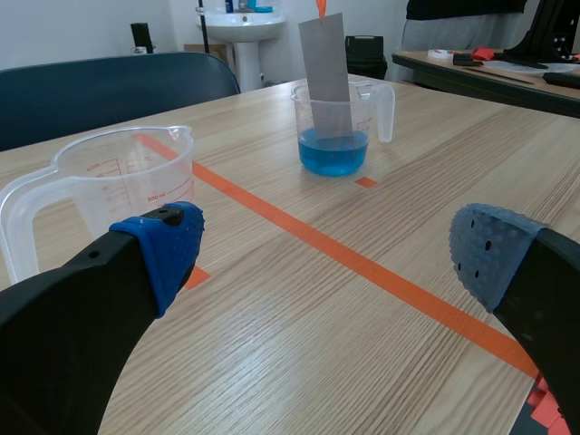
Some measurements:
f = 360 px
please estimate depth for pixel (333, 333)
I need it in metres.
about 0.223 m

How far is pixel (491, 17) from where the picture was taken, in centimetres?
about 131.8 cm

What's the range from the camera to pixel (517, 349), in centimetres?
about 21.2 cm

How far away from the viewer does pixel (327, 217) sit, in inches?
about 13.1 in

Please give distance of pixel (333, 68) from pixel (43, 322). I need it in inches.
about 13.9 in

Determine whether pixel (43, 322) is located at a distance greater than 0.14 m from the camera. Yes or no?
no

